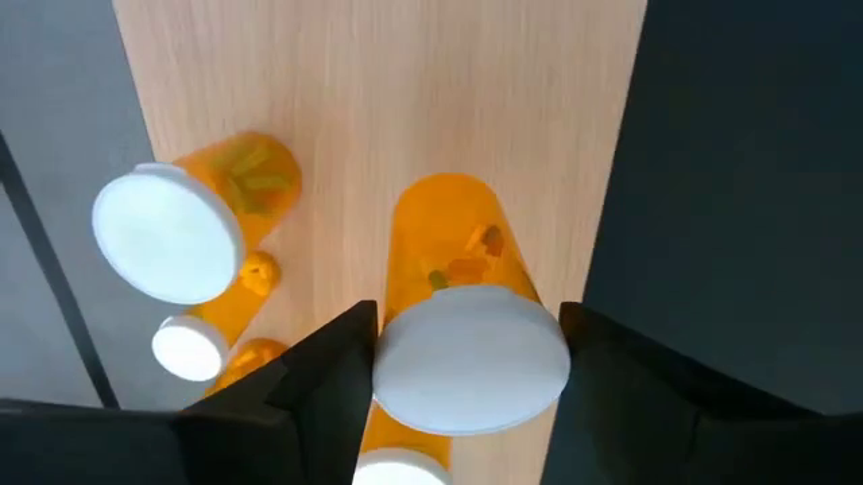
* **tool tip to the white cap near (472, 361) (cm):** 2.2
